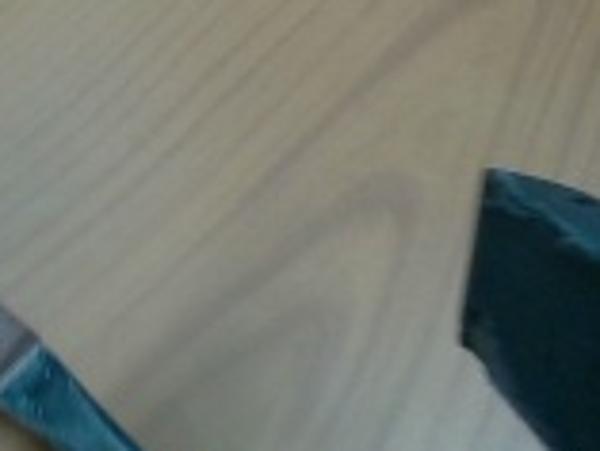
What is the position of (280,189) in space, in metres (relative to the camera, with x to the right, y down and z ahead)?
(-0.005, -0.008, 0.179)

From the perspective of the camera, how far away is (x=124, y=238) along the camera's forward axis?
6.31 inches

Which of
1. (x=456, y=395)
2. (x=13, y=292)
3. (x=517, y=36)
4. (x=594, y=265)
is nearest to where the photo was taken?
(x=594, y=265)

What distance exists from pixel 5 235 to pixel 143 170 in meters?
0.033

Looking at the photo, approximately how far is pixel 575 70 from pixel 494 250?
14.7 centimetres

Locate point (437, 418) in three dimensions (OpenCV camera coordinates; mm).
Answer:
(24, 35, 163)

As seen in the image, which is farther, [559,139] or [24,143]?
[559,139]

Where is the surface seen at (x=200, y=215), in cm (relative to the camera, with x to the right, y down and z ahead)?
(-2.0, -0.2, 16.9)

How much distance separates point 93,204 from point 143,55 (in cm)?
4.3

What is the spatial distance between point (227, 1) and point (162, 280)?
0.082m

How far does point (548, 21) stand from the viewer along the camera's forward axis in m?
0.239

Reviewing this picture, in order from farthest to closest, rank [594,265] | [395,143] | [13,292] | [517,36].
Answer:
1. [517,36]
2. [395,143]
3. [13,292]
4. [594,265]

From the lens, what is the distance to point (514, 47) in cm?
22.8

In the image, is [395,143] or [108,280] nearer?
[108,280]

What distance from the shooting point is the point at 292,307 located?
165 millimetres

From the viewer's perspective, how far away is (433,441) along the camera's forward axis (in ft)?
0.527

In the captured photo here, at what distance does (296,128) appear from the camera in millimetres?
190

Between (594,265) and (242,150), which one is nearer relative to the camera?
(594,265)

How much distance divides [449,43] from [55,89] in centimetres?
10.3

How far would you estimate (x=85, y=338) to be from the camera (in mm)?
147

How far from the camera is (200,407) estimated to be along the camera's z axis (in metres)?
0.148

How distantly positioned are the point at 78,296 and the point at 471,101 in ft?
0.363

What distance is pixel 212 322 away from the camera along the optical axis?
0.157 metres
